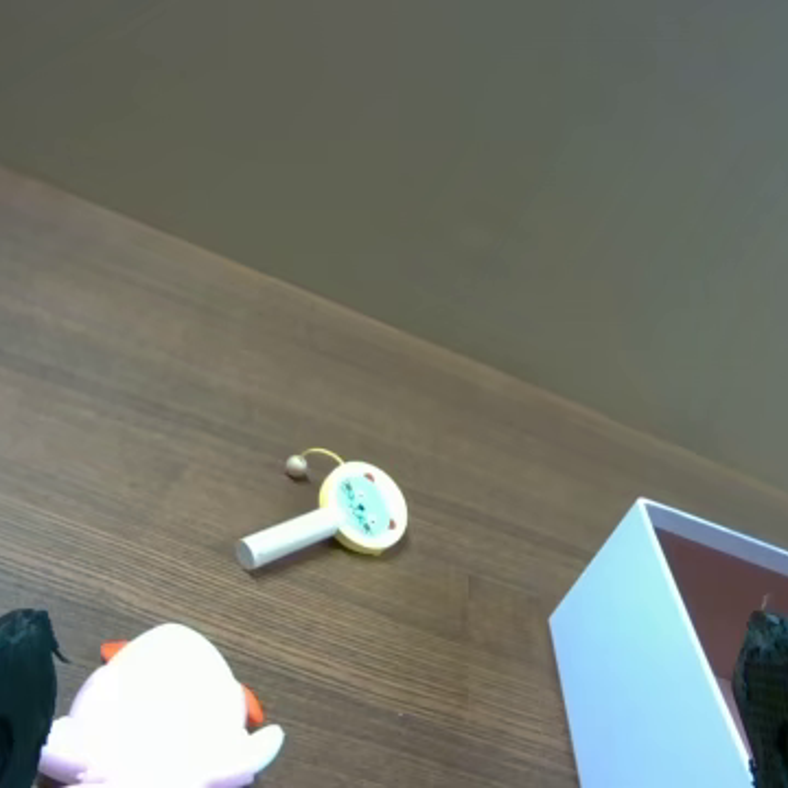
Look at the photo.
[request] The pink toy @ (152, 729) closer than 6.9 cm to the fingertips? Reply YES or NO.
[reply] NO.
